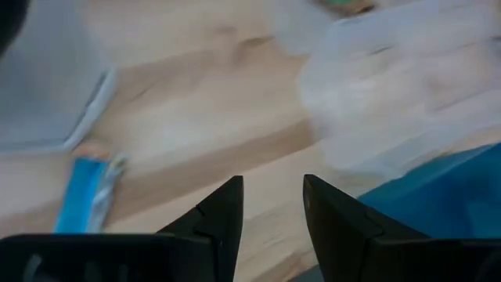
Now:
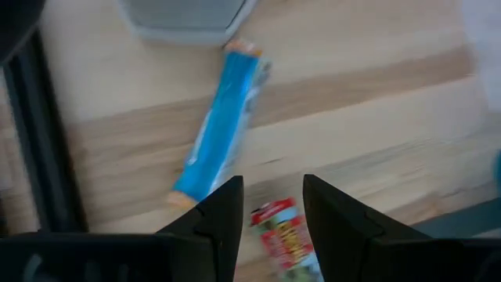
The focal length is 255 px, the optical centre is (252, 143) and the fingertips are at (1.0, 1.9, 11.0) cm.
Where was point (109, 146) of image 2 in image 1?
out of view
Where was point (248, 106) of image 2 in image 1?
[97, 208]
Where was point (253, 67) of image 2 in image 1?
[99, 170]
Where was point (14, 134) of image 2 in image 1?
out of view
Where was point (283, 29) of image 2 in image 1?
[136, 125]
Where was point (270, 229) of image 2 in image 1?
out of view
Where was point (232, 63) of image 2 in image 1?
[78, 169]
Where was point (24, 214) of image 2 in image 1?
out of view
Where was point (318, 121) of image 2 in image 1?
[178, 206]
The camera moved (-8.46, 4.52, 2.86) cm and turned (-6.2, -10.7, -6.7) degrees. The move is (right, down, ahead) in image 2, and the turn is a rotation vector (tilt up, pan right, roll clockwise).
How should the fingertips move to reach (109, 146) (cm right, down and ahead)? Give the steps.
In image 1: out of view, so can't triangulate
Estimated depth: about 19.8 cm
Right of the camera = (x - centre x) * depth / focal length = (109 - 252) * 19.8 / 255 = -11.1 cm
Down from the camera = (y - centre y) * depth / focal length = (146 - 143) * 19.8 / 255 = 0.2 cm
From the fingertips = (right, down, depth) - fingertips = (-11.1, 0.2, 19.8) - (1.0, 1.9, 11.0) = (-12.1, -1.7, 8.8) cm
Between the fingers? no
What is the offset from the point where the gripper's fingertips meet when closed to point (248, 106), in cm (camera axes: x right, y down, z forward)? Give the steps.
In image 1: (97, 208)
Lens distortion: small
Without the rotation = (97, 208) rotated by (6.2, 10.7, 6.7) degrees = (154, 161)
Parallax in x = 154 - 248 = -94 px
Pixels from centre = 154 - 252 = -98 px
Depth = (focal length * move right - pixels from centre * move ahead) / parallax = (255 * (-8.46) - (-98) * 2.86) / (-94) = (-2157.3 - (-280.28)) / (-94) = -1877.02 / (-94) = 20.0 cm
Right of the camera = (x - centre x) * depth / focal length = (248 - 252) * 20.0 / 255 = -0.3 cm
Down from the camera = (y - centre y) * depth / focal length = (106 - 143) * 20.0 / 255 = -2.9 cm
From the fingertips = (right, down, depth) - fingertips = (-0.3, -2.9, 20.0) - (1.0, 1.9, 11.0) = (-1.3, -4.8, 9.0) cm
Between the fingers? no
